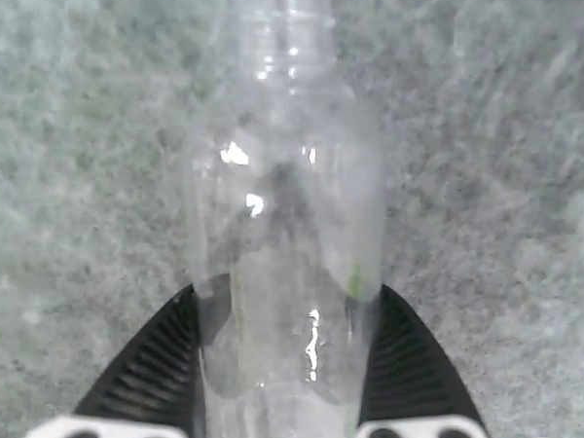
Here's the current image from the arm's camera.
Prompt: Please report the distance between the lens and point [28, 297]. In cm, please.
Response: I'd estimate 12.9 cm.

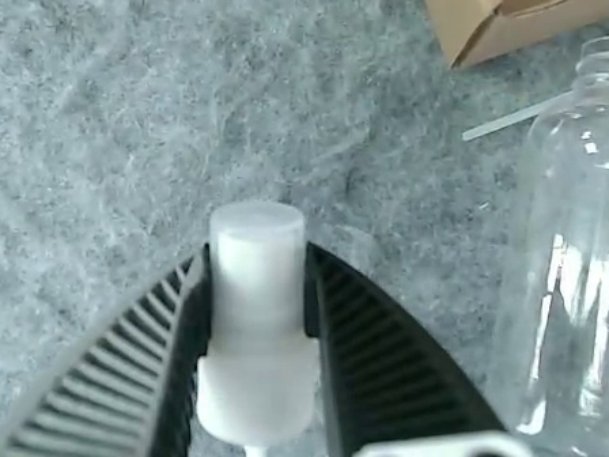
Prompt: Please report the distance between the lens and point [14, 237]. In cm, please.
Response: I'd estimate 20.7 cm.

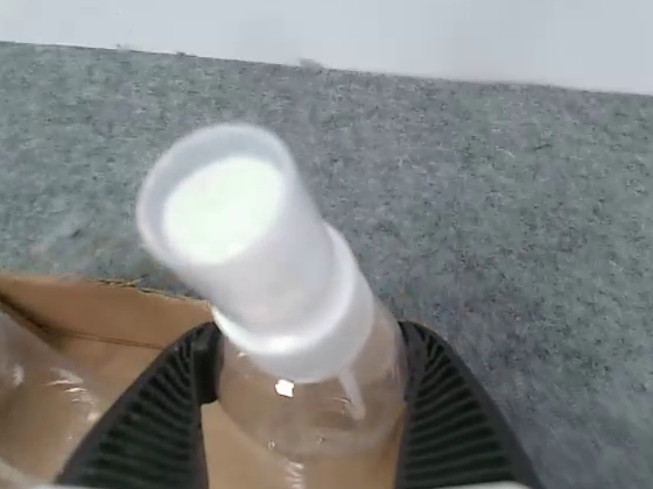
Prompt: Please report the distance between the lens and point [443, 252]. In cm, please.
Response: I'd estimate 31.6 cm.

